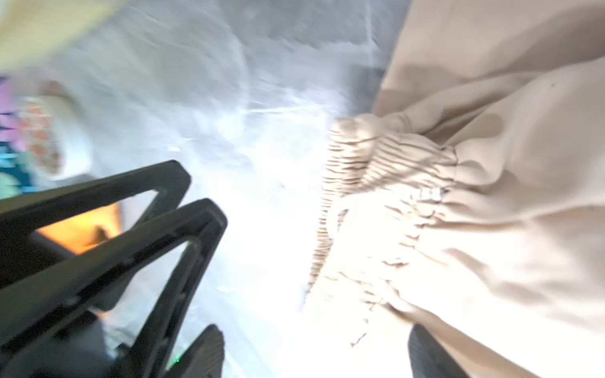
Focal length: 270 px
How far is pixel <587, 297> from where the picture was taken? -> In this image, the depth of pixel <587, 297> is roughly 0.103 m.
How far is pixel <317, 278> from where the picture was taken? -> In this image, the depth of pixel <317, 278> is roughly 0.179 m.
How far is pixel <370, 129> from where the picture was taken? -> In this image, the depth of pixel <370, 129> is roughly 0.144 m.
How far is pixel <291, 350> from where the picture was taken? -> In this image, the depth of pixel <291, 350> is roughly 0.274 m.
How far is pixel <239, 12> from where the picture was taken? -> In this image, the depth of pixel <239, 12> is roughly 0.196 m.
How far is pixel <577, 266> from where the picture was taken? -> In this image, the depth of pixel <577, 266> is roughly 0.104 m.
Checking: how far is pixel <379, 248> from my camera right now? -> Pixel <379, 248> lies at roughly 0.146 m from the camera.
